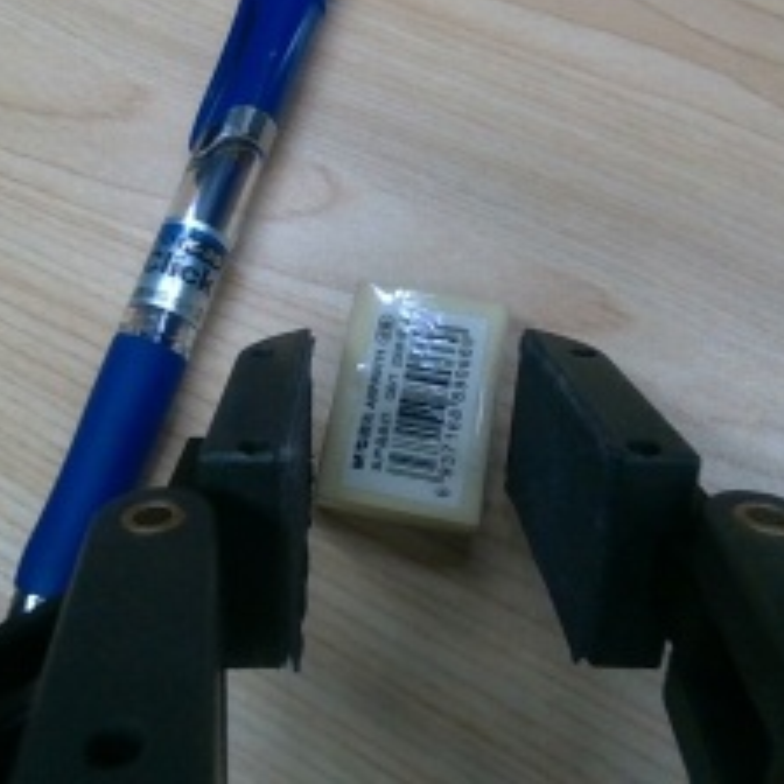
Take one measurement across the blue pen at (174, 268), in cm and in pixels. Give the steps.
Actual size ≈ 1.1 cm
Edges: (147, 258), (216, 284)
Size in the image = sqrt((216 - 147)^2 + (284 - 258)^2) = 74 px
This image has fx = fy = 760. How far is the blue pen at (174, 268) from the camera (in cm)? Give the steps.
Distance = focal length * actual size / size in the image = 760 * 1.1 / 74 = 11.3 cm
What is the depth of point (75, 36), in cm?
14.6
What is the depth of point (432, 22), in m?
0.141
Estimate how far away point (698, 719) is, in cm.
6.6
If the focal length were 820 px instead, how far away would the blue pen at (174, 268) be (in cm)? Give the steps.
Distance = focal length * actual size / size in the image = 820 * 1.1 / 74 = 12.2 cm
